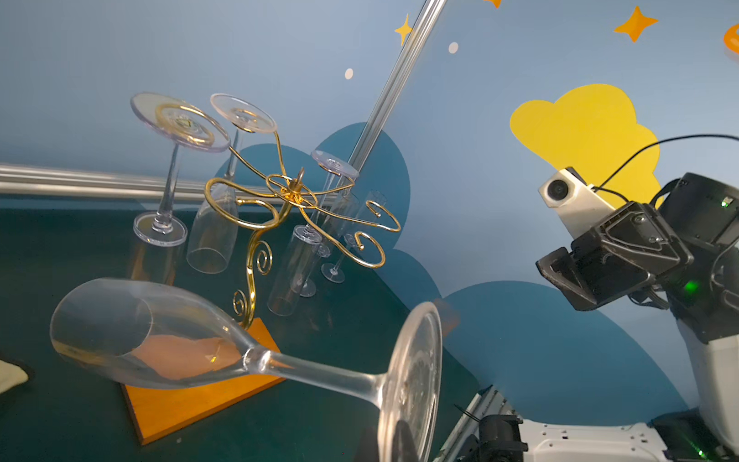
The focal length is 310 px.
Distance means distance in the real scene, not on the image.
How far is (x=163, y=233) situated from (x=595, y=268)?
43.3 centimetres

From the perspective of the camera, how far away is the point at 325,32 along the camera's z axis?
675mm

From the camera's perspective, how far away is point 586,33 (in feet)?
2.104

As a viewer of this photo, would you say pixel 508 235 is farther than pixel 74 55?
Yes

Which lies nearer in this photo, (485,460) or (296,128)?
(485,460)

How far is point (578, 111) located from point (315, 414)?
0.762 meters

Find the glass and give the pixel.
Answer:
[253,360]

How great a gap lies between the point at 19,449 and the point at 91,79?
45.3 centimetres

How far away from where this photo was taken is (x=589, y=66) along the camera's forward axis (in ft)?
2.105

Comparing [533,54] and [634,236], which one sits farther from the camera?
[533,54]

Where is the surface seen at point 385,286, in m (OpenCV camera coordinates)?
(0.047, 0.155, 0.879)

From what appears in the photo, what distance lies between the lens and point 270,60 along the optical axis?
2.094ft

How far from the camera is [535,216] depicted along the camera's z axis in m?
0.713

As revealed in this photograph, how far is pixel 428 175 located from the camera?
85.4 cm

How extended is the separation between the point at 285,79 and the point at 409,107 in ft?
1.130

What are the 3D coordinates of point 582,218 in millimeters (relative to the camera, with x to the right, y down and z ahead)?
(235, -12, 330)

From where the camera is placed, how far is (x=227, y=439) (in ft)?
1.306

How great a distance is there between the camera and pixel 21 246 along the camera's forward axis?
0.464 m
